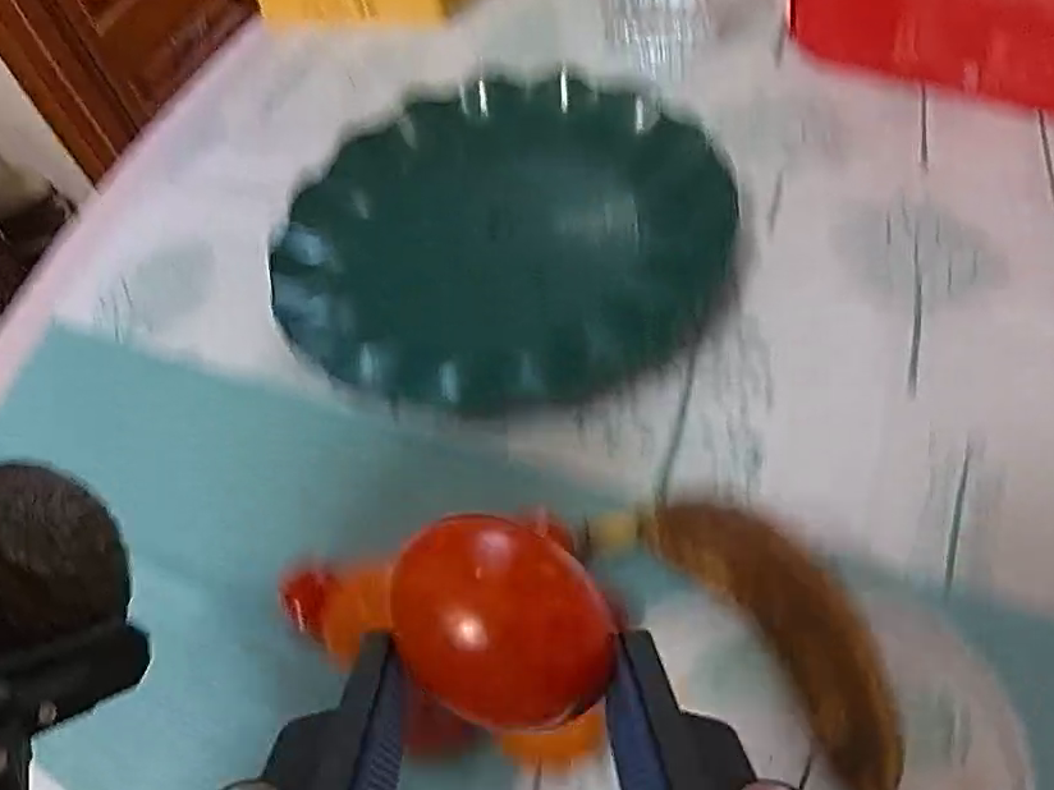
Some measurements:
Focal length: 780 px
the cherry tomato at pixel <505, 628> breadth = 0.035 m.
